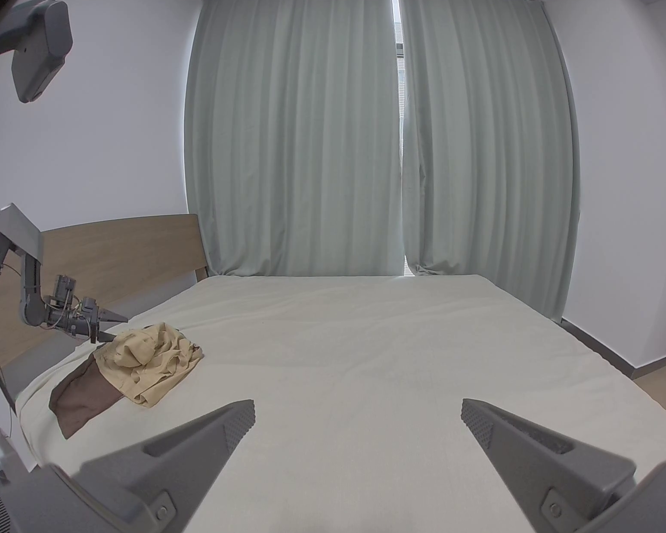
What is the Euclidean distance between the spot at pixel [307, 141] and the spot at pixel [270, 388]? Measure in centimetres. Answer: approx 137.1cm
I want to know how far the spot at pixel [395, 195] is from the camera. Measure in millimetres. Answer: Roughly 1314mm from the viewpoint.
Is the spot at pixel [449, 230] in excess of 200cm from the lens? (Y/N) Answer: N.
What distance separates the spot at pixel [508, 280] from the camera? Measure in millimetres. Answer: I'd say 1251mm.
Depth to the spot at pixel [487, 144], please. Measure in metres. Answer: Roughly 1.123m.
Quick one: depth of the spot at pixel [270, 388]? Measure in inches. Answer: 18.3in.
